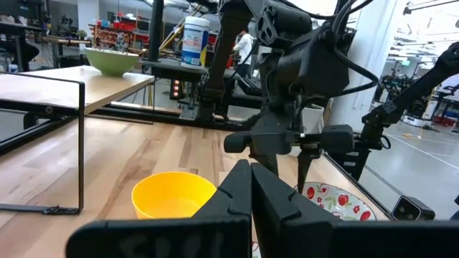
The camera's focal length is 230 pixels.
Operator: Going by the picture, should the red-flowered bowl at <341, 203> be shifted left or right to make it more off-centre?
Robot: Right.
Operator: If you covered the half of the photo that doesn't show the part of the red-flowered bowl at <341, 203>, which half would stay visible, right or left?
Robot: Right.
